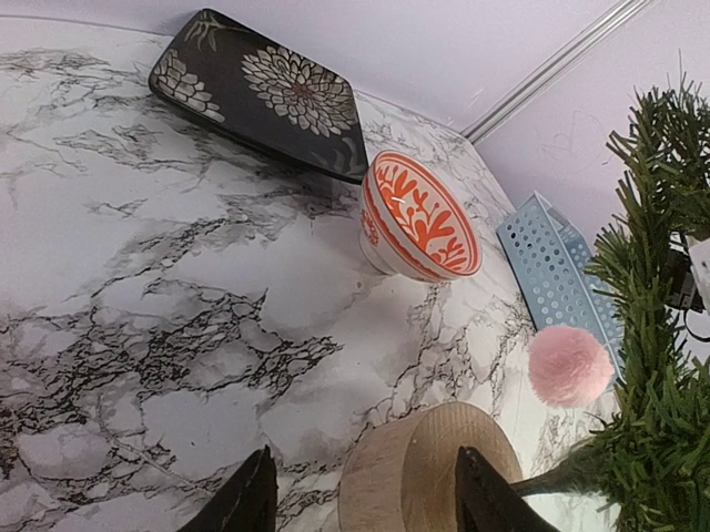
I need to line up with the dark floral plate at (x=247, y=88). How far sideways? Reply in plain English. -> Roughly 10.4 cm to the left for the dark floral plate.
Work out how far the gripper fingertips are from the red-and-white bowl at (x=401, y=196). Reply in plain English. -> My estimate: 25.8 cm.
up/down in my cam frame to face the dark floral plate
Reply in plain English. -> Up, in the image.
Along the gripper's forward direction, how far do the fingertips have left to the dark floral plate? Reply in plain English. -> 27.7 cm from the fingertips.
